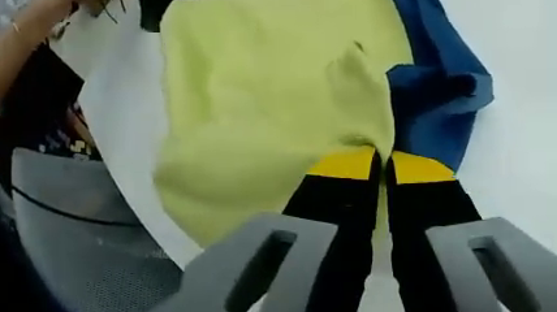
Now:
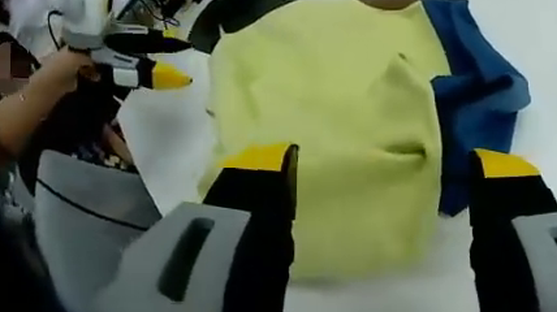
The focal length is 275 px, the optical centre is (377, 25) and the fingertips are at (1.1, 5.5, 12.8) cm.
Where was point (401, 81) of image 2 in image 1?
[355, 72]
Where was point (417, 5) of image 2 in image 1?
out of view
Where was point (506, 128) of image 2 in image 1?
[466, 125]
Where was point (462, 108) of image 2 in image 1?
[420, 103]
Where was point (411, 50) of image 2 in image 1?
[369, 38]
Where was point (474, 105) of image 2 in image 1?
[433, 100]
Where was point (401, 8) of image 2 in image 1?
out of view
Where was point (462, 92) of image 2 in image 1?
[421, 86]
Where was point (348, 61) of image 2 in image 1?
[304, 42]
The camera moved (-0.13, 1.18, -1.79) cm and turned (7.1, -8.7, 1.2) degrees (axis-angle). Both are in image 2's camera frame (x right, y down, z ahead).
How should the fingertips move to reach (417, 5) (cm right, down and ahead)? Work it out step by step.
In image 1: out of view, so can't triangulate
Depth ≈ 27.7 cm
Right of the camera = (x - centre x) × depth / focal length = (417 - 377) × 27.7 / 275 = 4.0 cm
Down from the camera = (y - centre y) × depth / focal length = (5 - 25) × 27.7 / 275 = -2.0 cm
From the fingertips = (right, down, depth) - fingertips = (4.0, -2.0, 27.7) - (1.1, 5.5, 12.8) = (2.9, -7.5, 14.9) cm
Between the fingers? no
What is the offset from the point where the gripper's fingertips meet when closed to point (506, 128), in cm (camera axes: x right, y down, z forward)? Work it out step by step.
In image 1: (466, 125)
Lens distortion: too large to triangulate
Depth ≈ 15.3 cm
Right of the camera ≈ 8.3 cm
Down from the camera ≈ 6.6 cm
From the fingertips = (right, down, depth) - fingertips = (8.3, 6.6, 15.3) - (1.1, 5.5, 12.8) = (7.2, 1.1, 2.5) cm
Between the fingers? no
